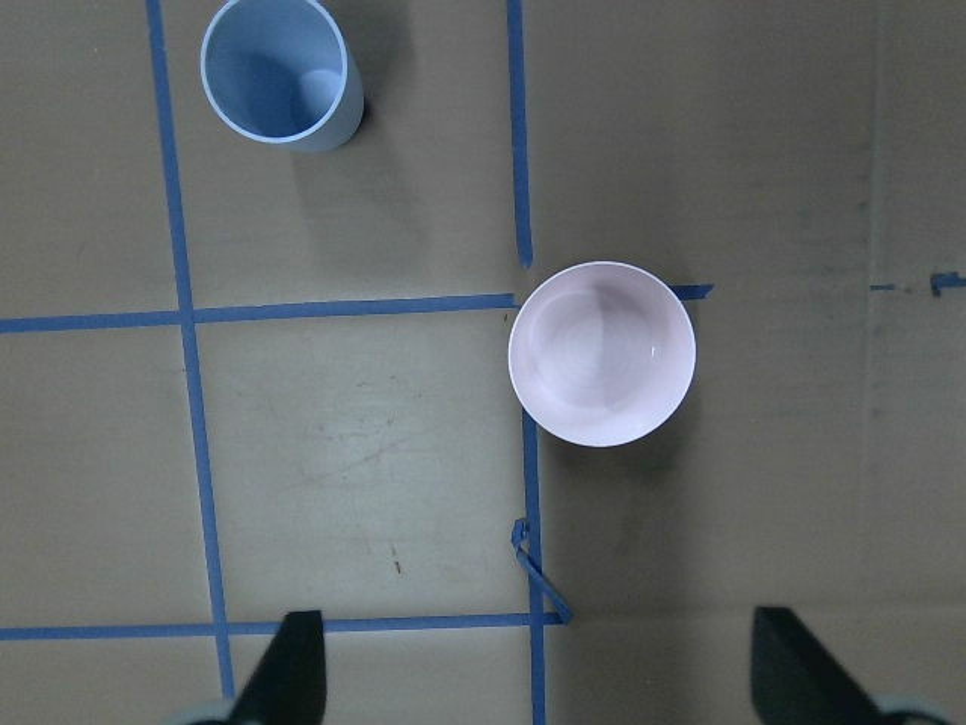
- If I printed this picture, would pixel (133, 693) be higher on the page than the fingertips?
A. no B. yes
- A.
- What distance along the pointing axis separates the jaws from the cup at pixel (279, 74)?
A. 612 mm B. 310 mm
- B.
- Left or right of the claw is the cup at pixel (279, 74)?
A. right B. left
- B.
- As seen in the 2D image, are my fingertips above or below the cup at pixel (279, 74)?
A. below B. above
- A.
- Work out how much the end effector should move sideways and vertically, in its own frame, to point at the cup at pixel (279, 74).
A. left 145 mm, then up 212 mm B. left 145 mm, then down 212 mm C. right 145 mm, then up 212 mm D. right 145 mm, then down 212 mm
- A.
